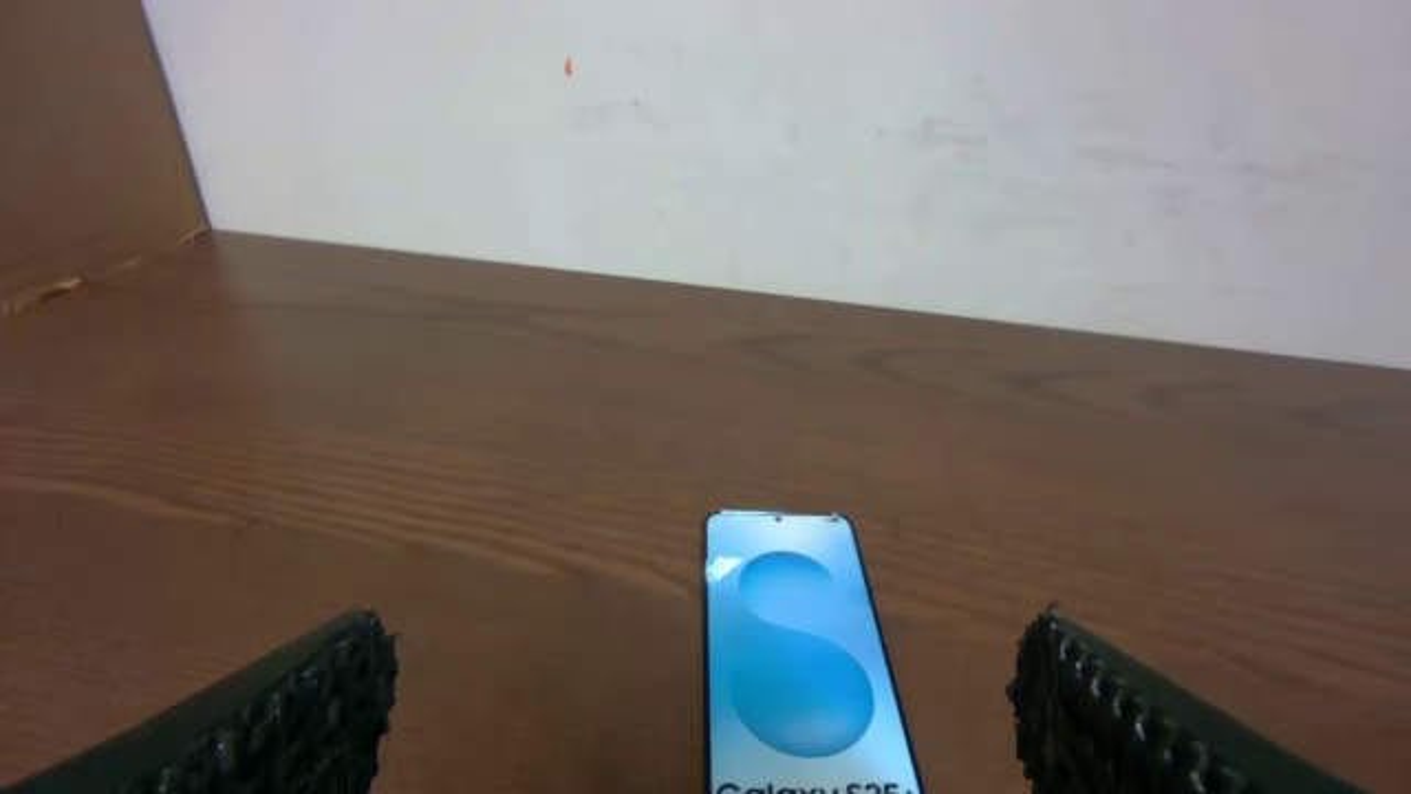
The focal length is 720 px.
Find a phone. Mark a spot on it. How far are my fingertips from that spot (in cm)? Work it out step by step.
Where the fingertips would meet: pixel (703, 651), depth ≈ 9.5 cm
Phone: pixel (805, 724), depth ≈ 26.6 cm
Ahead = object depth - fingertip depth = 26.6 - 9.5 = 17.1 cm
Right of the fingertips ≈ 3.6 cm
Down from the fingertips ≈ 8.8 cm
Total distance = √(ahead² + right² + down²) = √(17.1² + 3.6² + 8.8²) = 19.6 cm
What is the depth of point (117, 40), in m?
0.55
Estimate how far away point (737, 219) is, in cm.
59.5
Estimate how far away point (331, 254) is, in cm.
63.4
